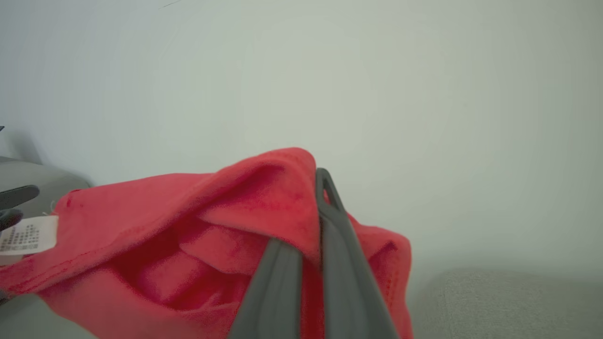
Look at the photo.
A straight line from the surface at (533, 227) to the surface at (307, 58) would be 50.3cm long.
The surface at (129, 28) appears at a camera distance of 58.6cm.
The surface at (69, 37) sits 65.9cm from the camera.
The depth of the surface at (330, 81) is 44.9cm.
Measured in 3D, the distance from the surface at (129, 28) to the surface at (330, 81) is 55.5cm.
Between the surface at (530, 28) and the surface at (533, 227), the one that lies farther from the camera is the surface at (533, 227).
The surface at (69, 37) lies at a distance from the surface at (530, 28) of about 108.7cm.
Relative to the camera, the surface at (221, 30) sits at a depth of 50.4cm.
